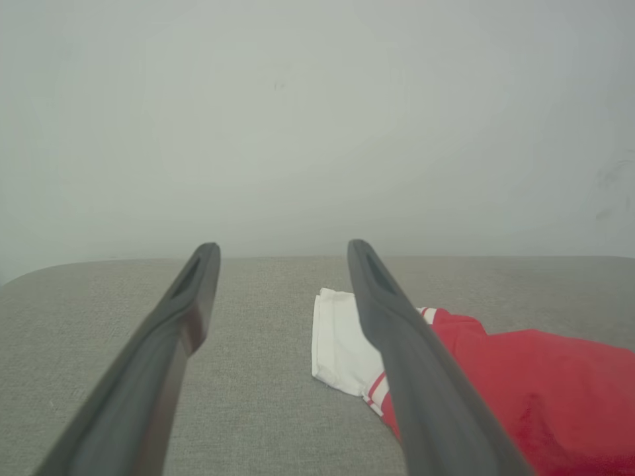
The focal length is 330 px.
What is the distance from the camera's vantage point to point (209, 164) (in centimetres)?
60.9

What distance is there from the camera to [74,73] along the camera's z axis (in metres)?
0.515

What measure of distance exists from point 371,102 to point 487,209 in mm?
349

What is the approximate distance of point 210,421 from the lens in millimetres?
250

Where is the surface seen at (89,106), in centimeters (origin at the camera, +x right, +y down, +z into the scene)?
(-40.5, -23.4, 54.1)

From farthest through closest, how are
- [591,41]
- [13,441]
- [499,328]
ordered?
[591,41], [499,328], [13,441]

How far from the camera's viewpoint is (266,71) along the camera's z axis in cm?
55.5

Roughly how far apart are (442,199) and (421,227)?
0.234 ft

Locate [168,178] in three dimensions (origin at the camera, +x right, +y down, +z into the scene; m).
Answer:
(-0.290, -0.115, 0.611)

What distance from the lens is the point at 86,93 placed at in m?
0.531

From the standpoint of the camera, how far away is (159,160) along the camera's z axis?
595 millimetres

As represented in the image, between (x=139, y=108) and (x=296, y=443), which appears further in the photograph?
(x=139, y=108)

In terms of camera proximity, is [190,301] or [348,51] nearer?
[190,301]

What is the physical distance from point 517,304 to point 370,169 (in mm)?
352

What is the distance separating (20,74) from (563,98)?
3.293ft

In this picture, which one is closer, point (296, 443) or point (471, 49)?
point (296, 443)

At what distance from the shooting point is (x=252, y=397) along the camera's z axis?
0.889 feet

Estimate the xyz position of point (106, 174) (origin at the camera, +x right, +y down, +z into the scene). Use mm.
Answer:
(-405, -122, 595)

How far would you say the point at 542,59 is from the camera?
610 millimetres

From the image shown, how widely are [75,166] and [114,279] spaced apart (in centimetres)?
30.5

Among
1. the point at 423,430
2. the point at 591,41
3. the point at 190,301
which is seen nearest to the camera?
the point at 423,430

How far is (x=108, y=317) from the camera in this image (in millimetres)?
351

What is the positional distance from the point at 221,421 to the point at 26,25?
677 mm
